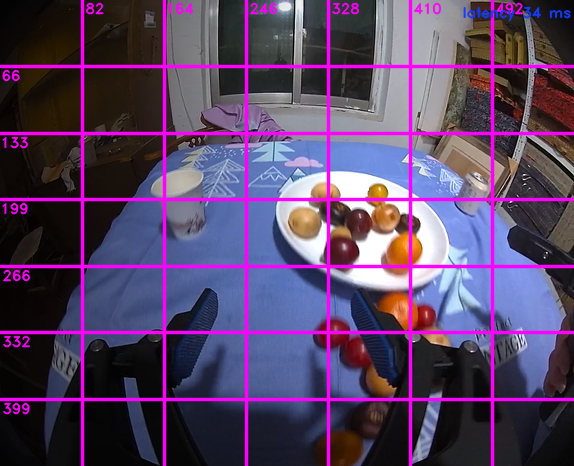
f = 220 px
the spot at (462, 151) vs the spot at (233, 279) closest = the spot at (233, 279)
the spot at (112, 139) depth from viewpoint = 97.7 centimetres
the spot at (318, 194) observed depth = 32.3 centimetres
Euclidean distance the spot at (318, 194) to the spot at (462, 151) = 139.4 centimetres
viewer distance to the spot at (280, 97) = 124.6 centimetres
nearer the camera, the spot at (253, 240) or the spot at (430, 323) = the spot at (430, 323)
